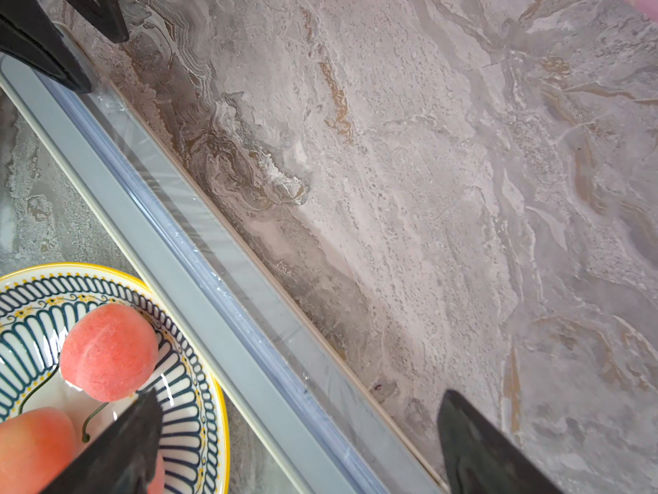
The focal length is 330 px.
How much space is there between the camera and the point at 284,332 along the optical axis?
6.68 inches

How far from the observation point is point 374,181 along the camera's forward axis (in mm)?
250

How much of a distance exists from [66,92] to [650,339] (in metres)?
0.403

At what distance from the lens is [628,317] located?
0.252 metres

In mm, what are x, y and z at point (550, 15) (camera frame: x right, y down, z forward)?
(185, -182, 286)

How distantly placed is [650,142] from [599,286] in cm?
11.8

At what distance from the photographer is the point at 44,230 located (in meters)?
0.223

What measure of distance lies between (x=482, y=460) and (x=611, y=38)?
1.160ft

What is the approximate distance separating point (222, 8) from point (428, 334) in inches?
11.55

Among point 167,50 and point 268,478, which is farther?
point 167,50

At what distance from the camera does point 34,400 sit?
7.77 inches

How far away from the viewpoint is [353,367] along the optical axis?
229 mm

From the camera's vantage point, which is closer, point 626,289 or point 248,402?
point 248,402

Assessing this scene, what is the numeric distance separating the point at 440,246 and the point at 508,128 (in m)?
0.106

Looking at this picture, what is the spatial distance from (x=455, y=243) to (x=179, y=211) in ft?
0.620

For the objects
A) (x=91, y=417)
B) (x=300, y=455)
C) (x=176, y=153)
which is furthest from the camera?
(x=176, y=153)

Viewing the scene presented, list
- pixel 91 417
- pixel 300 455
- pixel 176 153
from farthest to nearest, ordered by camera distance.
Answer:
pixel 176 153 → pixel 91 417 → pixel 300 455

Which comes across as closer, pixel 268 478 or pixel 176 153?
pixel 268 478

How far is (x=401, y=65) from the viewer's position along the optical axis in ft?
0.878

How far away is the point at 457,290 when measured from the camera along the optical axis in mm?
244

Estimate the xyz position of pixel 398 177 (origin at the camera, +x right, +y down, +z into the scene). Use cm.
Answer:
(5.2, -5.0, 25.3)

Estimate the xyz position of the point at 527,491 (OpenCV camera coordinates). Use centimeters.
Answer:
(3.6, 4.2, 6.9)

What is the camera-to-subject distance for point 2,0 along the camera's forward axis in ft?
0.380
